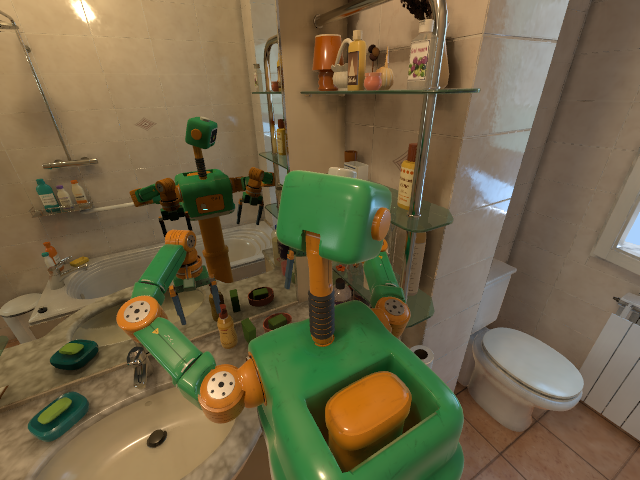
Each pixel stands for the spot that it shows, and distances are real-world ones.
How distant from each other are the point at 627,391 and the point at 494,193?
154.6 centimetres

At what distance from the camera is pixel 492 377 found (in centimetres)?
157.0

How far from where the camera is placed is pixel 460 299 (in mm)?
1008

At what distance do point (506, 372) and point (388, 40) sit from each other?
5.239ft

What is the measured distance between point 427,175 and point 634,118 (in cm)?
131.2

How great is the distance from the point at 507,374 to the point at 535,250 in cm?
82.7

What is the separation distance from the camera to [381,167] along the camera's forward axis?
0.968m

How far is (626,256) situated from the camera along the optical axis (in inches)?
54.49

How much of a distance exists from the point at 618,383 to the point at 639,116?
1329 millimetres

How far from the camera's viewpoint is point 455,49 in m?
0.654

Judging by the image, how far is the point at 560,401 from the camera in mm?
1352

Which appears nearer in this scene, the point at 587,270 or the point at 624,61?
the point at 624,61

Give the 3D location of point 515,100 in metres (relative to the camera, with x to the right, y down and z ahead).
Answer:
(0.491, -0.350, 0.730)

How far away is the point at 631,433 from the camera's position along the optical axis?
152.1 cm

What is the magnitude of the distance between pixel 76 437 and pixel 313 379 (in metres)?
0.901

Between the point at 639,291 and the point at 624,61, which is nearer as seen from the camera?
the point at 624,61

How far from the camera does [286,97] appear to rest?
0.941 meters

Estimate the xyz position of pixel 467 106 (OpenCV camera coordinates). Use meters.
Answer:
(0.335, -0.304, 0.661)

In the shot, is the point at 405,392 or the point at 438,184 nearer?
the point at 405,392

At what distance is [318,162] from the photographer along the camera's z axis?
1.091 metres

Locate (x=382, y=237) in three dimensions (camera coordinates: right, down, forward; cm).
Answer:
(8.9, -0.4, 41.4)

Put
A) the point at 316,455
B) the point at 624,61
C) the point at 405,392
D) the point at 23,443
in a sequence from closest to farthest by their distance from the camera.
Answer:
the point at 316,455 → the point at 405,392 → the point at 23,443 → the point at 624,61

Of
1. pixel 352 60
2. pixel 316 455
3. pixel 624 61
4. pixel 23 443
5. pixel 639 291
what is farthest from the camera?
pixel 639 291
